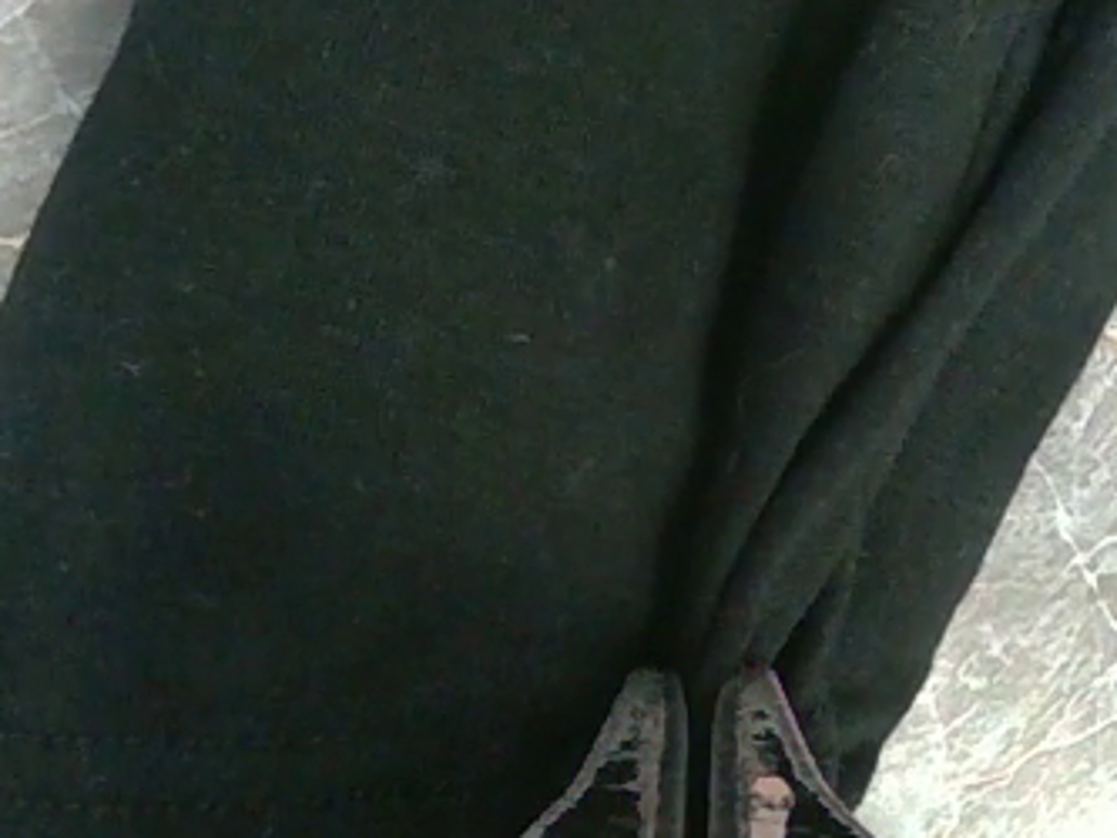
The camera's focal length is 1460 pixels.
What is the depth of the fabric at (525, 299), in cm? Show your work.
Physical size ≈ 10.1 cm
Edges: (80, 131), (1016, 484)
Size in pixels = √((1016 − 80)² + (484 − 131)²) = 1000 px
Depth = focal length × physical size / size in pixels = 1460 × 10.1 / 1000 = 14.7 cm
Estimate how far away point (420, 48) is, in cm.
12.9
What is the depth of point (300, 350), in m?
0.130
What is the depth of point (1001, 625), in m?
0.172
